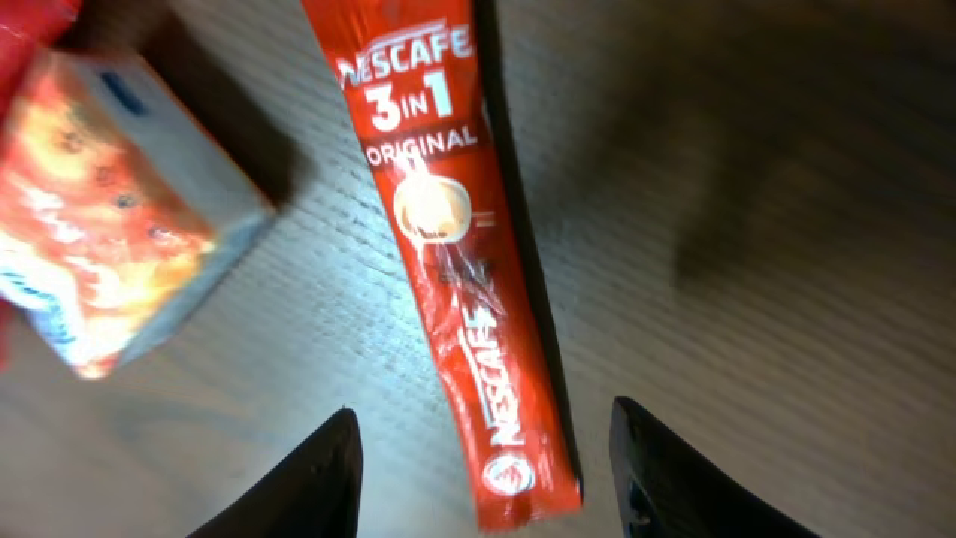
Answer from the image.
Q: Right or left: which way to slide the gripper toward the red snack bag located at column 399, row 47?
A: left
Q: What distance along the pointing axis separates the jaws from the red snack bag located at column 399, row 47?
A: 3.1cm
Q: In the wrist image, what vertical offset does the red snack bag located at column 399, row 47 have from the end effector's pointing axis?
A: 7.1cm up
